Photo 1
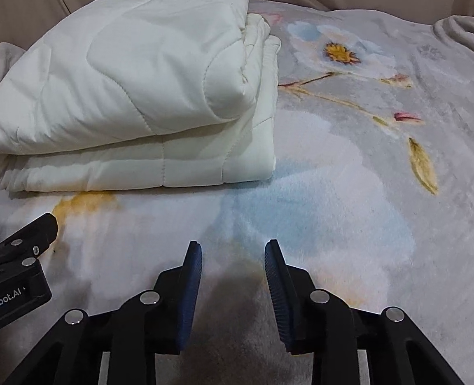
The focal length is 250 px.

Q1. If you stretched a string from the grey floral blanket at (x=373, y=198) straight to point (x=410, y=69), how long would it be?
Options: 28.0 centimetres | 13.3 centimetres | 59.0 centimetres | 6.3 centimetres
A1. 28.0 centimetres

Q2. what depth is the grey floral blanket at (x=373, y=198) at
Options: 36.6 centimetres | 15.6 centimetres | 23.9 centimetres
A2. 15.6 centimetres

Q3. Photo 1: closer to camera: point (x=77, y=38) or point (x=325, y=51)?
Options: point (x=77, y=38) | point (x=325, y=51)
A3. point (x=77, y=38)

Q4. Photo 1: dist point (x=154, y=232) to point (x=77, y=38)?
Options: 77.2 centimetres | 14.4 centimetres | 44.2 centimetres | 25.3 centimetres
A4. 14.4 centimetres

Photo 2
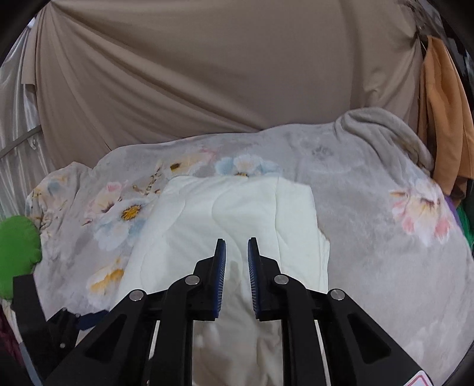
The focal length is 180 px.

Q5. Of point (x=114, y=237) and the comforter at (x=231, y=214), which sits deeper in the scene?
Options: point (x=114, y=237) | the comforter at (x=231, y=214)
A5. point (x=114, y=237)

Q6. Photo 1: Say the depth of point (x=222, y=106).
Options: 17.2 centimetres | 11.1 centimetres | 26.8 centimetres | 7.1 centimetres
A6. 11.1 centimetres

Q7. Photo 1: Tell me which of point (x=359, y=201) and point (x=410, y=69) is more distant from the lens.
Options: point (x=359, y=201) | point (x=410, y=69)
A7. point (x=410, y=69)

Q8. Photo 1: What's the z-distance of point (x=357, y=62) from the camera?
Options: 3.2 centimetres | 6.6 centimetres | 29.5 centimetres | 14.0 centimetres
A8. 29.5 centimetres

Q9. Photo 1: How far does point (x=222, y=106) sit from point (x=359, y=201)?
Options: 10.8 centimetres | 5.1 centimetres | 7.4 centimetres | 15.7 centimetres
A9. 10.8 centimetres

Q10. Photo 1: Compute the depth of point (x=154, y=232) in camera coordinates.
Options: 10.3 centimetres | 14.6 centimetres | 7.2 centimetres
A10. 14.6 centimetres

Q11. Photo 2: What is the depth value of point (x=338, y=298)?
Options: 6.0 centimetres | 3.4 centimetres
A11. 6.0 centimetres

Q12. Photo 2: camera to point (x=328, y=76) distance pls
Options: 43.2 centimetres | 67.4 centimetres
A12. 43.2 centimetres

